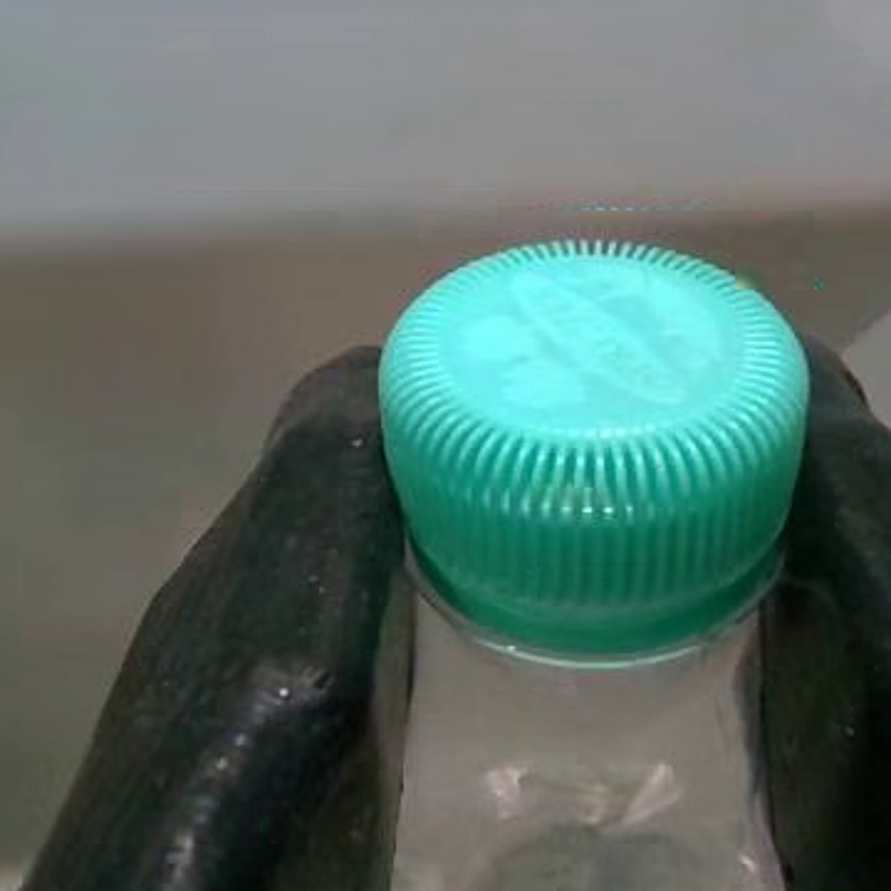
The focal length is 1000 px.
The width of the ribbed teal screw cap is 2.8 cm.
